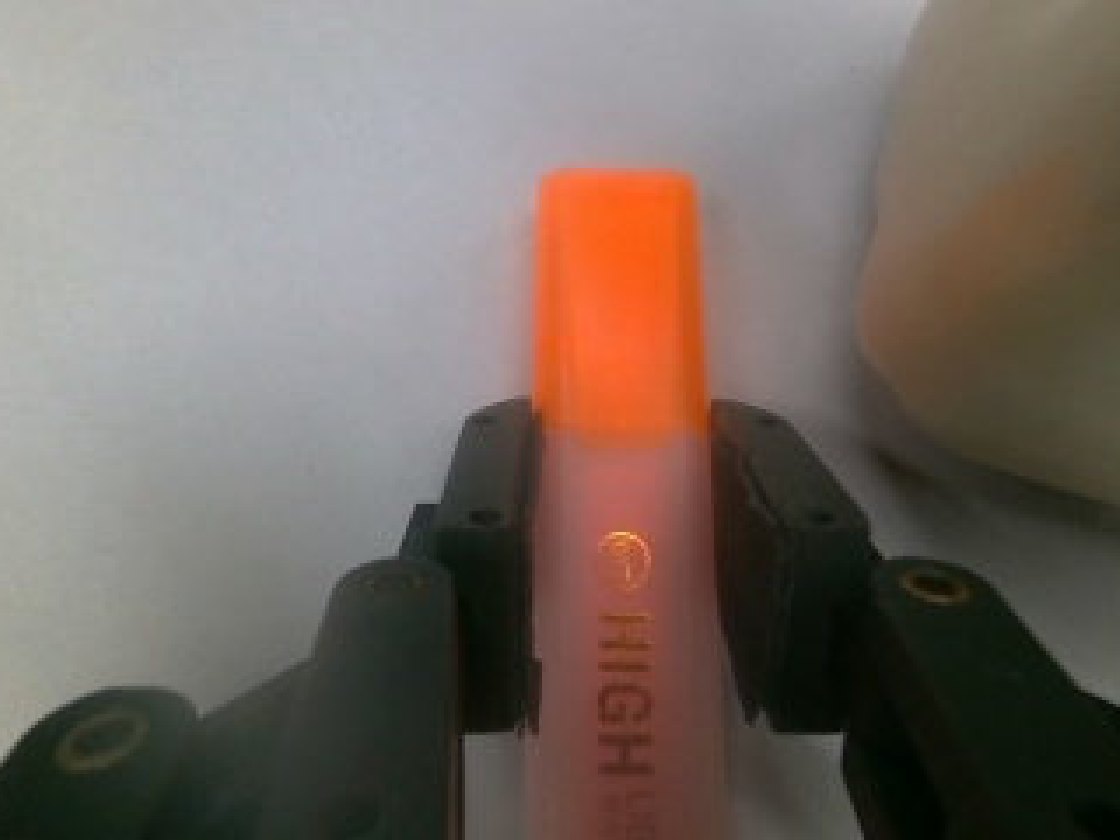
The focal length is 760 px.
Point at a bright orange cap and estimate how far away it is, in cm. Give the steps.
Location: (621, 344)
Endpoints: (540, 308), (701, 308)
Size in the image = 701 - 540 = 161 px
Real size ≈ 1.9 cm
Distance = focal length · real size / size in the image = 760 · 1.9 / 161 = 9.0 cm
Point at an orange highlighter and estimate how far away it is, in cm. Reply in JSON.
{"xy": [624, 778], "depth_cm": 7.4}
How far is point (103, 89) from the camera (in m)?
0.127
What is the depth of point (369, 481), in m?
0.111
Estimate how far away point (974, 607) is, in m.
0.063
